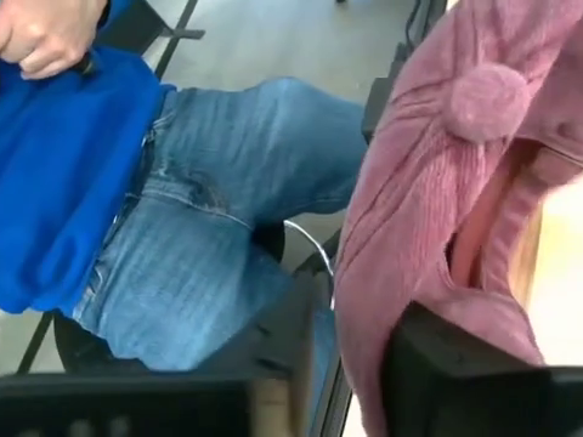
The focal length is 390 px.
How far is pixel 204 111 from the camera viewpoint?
0.56m

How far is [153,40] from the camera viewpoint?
6.836 ft

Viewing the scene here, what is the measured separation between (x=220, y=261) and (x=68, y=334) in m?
0.38

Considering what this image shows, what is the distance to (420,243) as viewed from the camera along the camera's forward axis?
7.9 cm

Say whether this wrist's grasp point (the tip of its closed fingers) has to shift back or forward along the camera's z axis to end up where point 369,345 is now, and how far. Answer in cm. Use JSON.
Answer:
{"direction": "back", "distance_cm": 2.7}

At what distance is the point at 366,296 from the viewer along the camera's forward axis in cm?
8.3

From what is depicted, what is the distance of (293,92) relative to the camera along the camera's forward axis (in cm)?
56.5

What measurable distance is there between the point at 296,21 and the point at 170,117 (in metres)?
1.37

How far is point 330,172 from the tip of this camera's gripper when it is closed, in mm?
462

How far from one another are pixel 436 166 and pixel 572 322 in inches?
8.31

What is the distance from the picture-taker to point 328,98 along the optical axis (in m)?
0.58

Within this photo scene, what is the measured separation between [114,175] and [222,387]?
53.0 cm

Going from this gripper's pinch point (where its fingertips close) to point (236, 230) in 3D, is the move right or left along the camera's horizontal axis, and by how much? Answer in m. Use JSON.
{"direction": "left", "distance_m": 0.087}

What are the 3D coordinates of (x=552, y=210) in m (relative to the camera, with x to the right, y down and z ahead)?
(0.171, -0.005, 0.251)

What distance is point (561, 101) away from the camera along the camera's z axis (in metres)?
0.11

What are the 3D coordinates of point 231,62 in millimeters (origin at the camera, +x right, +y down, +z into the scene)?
(-273, -713, 1798)

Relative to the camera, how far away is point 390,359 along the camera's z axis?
7.6 centimetres

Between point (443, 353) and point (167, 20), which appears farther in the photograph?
point (167, 20)

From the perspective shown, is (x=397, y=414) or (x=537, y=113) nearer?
(x=397, y=414)

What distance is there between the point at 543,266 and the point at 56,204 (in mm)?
515

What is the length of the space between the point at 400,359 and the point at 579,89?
0.304 feet

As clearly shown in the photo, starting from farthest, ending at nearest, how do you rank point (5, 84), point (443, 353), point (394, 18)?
point (394, 18)
point (5, 84)
point (443, 353)

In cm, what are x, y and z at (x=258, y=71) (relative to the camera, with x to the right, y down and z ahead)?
(-14.3, -63.9, 170.3)

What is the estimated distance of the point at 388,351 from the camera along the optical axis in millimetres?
77

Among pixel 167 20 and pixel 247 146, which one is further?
pixel 167 20

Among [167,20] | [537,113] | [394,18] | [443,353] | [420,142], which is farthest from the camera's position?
[167,20]

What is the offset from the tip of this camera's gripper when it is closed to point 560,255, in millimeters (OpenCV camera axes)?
(155, 4, 130)
